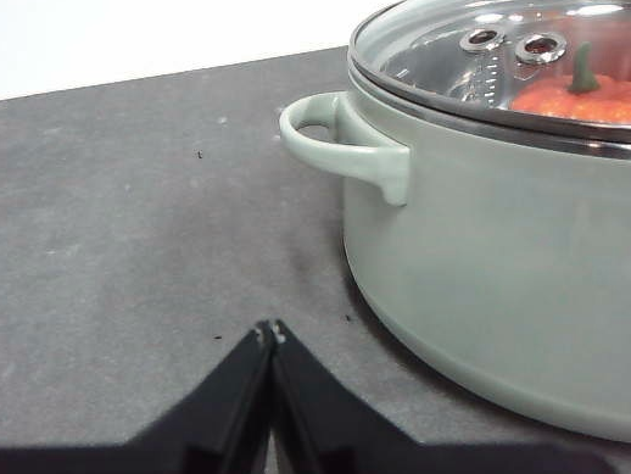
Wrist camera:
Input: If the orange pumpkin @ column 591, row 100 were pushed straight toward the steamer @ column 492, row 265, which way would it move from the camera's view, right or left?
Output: left
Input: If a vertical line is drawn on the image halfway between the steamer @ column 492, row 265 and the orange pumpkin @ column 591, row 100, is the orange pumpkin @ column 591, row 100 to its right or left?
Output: right
